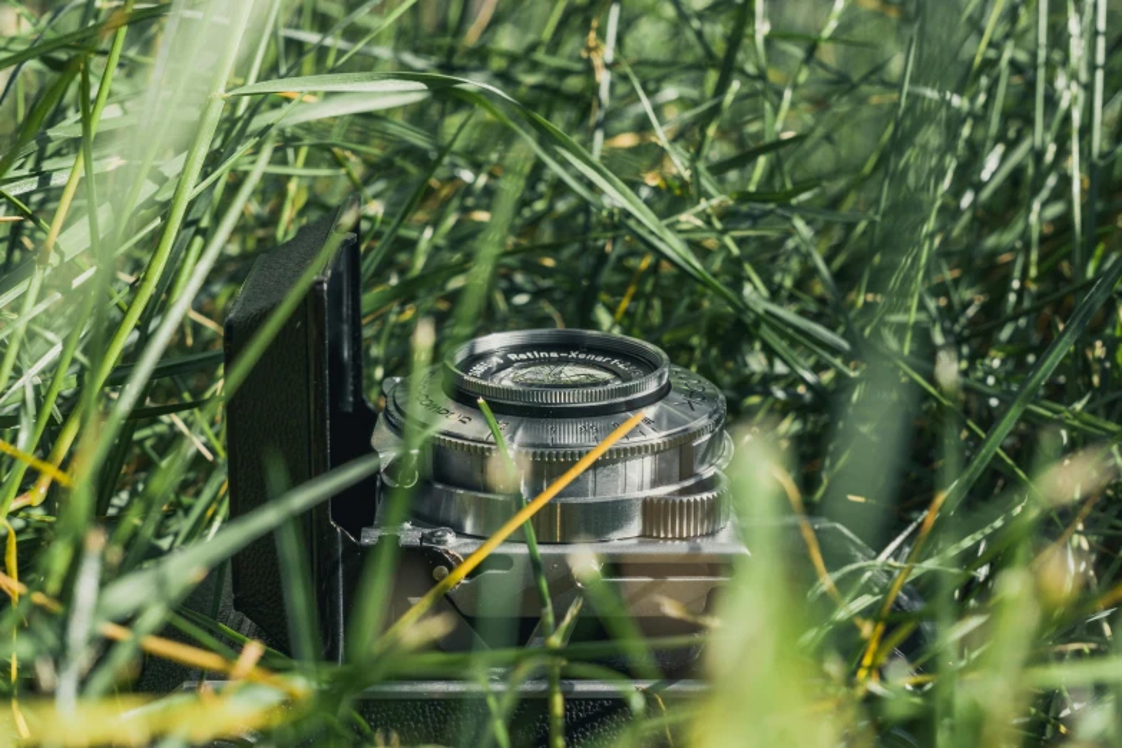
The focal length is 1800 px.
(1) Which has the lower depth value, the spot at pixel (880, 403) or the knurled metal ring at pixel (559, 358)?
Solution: the knurled metal ring at pixel (559, 358)
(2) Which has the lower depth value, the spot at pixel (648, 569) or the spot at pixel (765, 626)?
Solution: the spot at pixel (765, 626)
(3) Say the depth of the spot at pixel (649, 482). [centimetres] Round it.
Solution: 25 cm
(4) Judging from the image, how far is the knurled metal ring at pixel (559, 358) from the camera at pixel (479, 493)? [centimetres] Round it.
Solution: 3 cm
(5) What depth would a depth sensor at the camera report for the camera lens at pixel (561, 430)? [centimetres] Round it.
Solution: 25 cm
